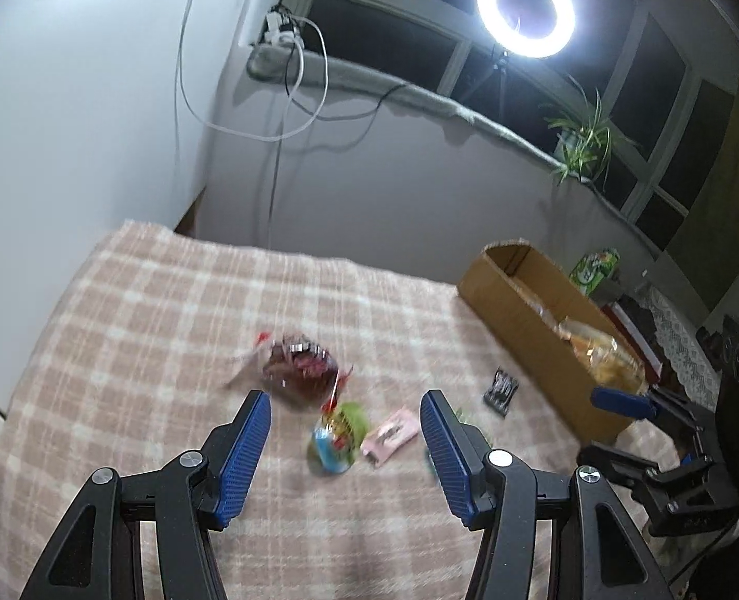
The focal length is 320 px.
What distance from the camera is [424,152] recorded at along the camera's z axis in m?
0.627

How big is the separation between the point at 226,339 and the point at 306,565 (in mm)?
157

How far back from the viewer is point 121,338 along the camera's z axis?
0.169m

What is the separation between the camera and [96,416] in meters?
0.127

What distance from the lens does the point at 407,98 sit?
0.540 metres

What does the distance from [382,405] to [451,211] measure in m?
0.618

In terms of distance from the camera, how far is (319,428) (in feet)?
0.544

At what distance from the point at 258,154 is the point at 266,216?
15.0 centimetres

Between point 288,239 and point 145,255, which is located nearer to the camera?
point 145,255

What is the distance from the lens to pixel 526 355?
11.89 inches

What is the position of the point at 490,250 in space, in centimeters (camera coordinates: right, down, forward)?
(14.1, -5.8, 34.9)

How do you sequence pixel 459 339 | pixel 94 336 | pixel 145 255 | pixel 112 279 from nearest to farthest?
1. pixel 94 336
2. pixel 112 279
3. pixel 145 255
4. pixel 459 339

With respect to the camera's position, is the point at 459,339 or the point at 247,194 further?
the point at 247,194

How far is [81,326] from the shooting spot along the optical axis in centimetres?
15.7

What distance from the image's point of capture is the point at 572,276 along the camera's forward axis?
0.917 m

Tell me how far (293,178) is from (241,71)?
0.260m

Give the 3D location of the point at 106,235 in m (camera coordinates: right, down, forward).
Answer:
(-0.257, -0.069, 0.233)

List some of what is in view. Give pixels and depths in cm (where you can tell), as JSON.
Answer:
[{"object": "ring light", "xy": [526, 7]}, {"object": "green carton", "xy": [593, 269], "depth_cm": 83.7}, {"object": "dark red bag", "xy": [299, 371], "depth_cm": 18.4}, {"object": "green-blue packet", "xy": [339, 433], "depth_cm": 17.0}, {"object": "plant", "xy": [585, 134], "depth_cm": 59.5}]
